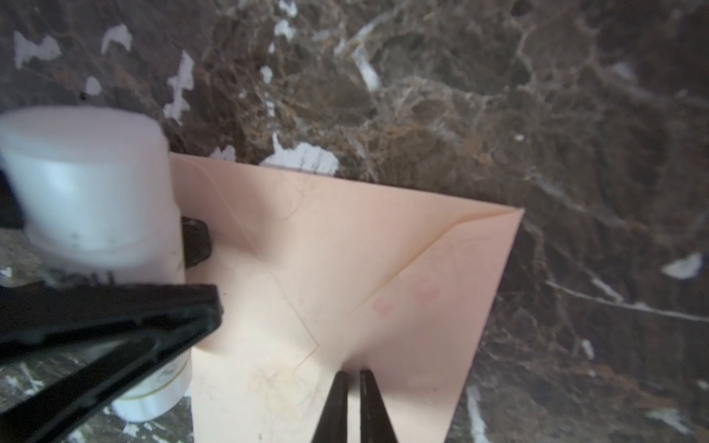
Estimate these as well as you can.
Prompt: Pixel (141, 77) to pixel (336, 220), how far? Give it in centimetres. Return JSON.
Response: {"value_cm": 7.7}

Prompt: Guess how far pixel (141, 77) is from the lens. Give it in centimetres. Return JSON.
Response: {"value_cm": 8.1}

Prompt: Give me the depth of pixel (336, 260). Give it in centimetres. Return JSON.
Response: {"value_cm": 8.3}

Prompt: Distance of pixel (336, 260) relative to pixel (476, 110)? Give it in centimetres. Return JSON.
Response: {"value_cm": 5.8}

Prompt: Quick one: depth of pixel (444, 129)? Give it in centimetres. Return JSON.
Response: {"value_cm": 7.0}

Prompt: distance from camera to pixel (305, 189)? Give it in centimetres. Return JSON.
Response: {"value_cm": 8.0}

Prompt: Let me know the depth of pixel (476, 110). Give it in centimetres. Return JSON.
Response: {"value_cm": 6.8}

